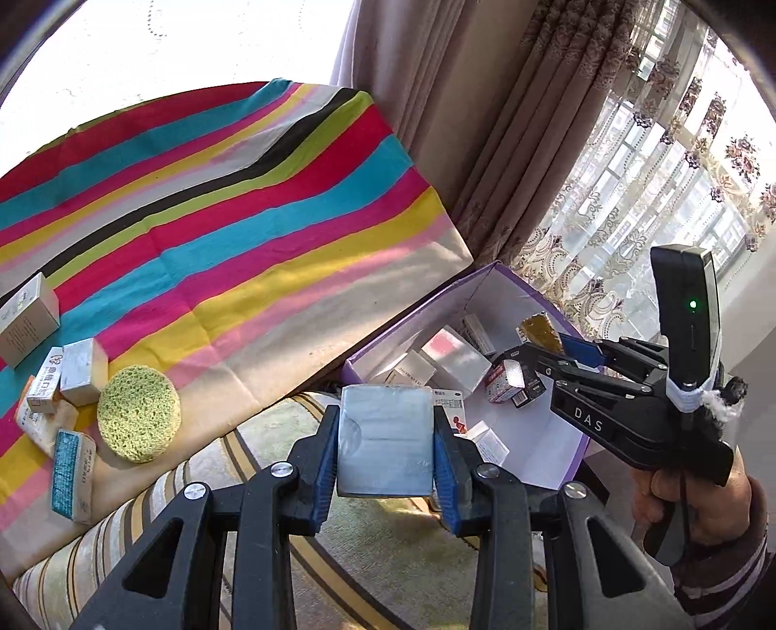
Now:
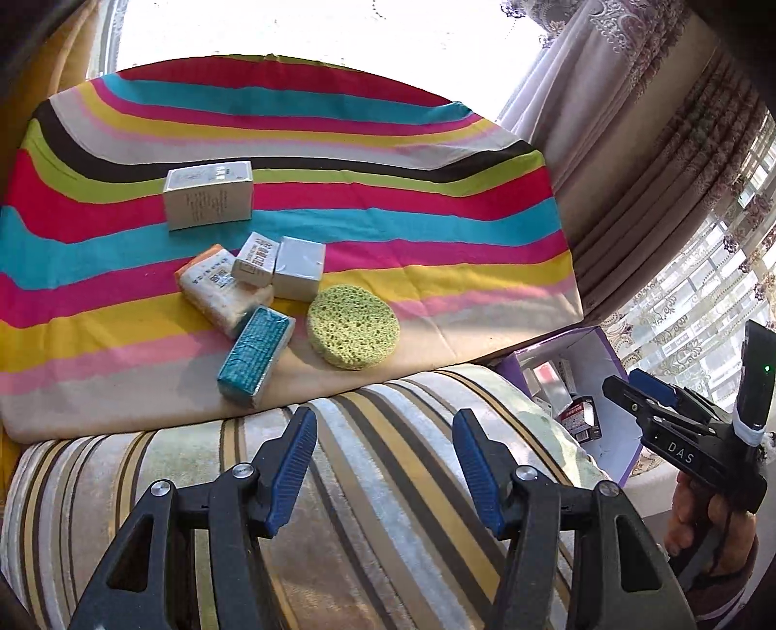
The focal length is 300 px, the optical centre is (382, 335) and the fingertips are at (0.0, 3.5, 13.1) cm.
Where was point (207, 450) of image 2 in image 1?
[61, 572]
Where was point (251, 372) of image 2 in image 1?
[65, 498]
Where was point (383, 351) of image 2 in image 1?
[160, 435]
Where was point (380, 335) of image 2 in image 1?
[156, 416]
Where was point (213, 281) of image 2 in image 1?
[31, 418]
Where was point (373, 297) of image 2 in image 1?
[148, 371]
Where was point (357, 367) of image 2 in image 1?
[147, 459]
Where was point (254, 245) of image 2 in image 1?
[46, 367]
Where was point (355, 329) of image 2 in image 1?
[135, 418]
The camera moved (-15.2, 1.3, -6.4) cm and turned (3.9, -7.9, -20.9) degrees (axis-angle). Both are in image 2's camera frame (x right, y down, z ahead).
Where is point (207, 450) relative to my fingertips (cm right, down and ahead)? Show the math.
In image 1: (61, 572)
Lens distortion: too large to triangulate
Estimated depth: about 13.8 cm
Right of the camera: about -9.8 cm
Down from the camera: about 6.5 cm
From the fingertips = (right, down, depth) - fingertips = (-9.8, 6.5, 13.8) - (0.0, 3.5, 13.1) = (-9.8, 3.0, 0.7) cm
Between the fingers? no
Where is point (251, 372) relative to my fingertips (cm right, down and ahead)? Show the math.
In image 1: (65, 498)
Lens distortion: too large to triangulate
Estimated depth: about 18.0 cm
Right of the camera: about -8.5 cm
Down from the camera: about 2.4 cm
From the fingertips = (right, down, depth) - fingertips = (-8.5, 2.4, 18.0) - (0.0, 3.5, 13.1) = (-8.5, -1.1, 4.9) cm
Between the fingers? no
